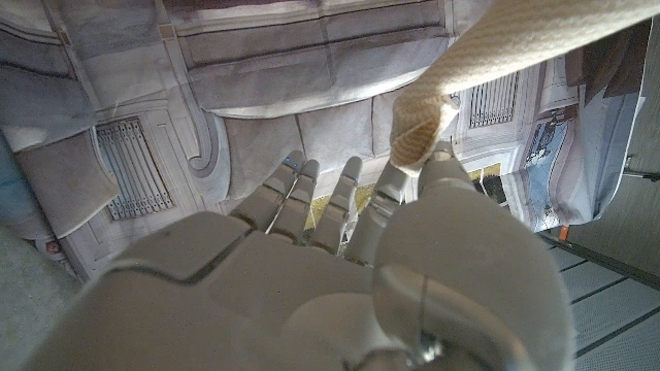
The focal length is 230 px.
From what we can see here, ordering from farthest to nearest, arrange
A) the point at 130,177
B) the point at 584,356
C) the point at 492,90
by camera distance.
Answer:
the point at 584,356 > the point at 492,90 > the point at 130,177

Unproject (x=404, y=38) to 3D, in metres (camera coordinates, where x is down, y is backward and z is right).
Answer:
(-0.328, -0.525, 0.162)

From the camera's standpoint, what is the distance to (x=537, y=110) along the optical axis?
68.8 cm

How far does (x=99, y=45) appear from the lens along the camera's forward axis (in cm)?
42.8

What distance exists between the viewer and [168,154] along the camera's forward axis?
0.488 metres

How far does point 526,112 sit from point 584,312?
1.361 meters

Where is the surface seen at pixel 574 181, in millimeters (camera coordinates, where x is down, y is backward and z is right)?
(-38, -828, 871)

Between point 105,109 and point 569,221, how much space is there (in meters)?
1.423

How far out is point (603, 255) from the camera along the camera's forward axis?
5.234ft

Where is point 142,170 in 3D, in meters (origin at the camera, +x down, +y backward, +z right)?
(-0.045, -0.489, -0.408)

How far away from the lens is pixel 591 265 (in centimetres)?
161.7

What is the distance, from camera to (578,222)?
89.7 centimetres

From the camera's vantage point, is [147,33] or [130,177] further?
[130,177]

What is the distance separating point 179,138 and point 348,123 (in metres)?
0.369

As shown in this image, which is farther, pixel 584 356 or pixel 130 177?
pixel 584 356

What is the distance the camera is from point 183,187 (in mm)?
514

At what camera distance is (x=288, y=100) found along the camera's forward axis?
1.655 ft

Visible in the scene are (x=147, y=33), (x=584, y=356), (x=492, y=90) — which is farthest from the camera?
(x=584, y=356)

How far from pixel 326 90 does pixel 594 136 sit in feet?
3.225

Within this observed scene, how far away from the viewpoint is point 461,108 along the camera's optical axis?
2.093 ft

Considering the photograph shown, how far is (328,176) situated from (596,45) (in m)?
0.944

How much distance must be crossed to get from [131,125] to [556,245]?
2.664m

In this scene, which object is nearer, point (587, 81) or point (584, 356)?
point (587, 81)
